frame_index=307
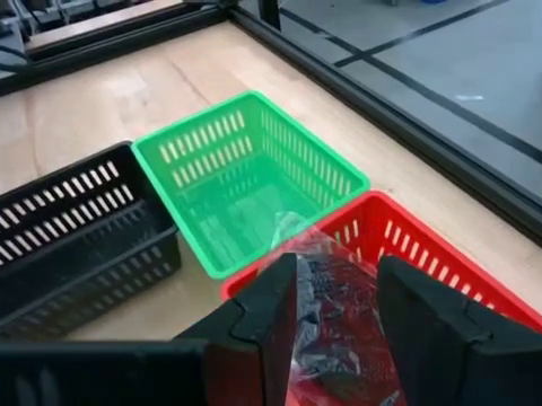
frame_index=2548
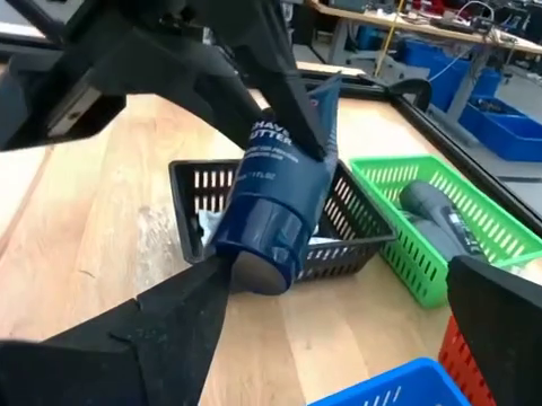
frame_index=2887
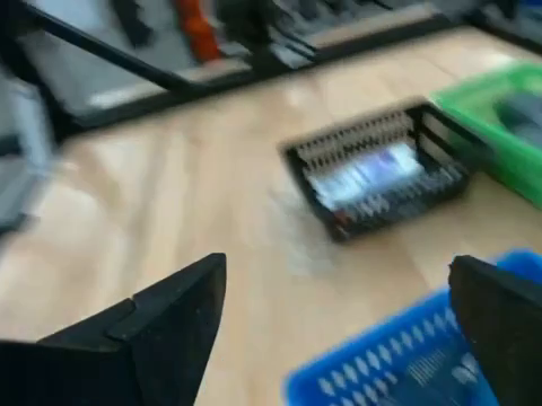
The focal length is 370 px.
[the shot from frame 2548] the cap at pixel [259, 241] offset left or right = 22 millimeters left
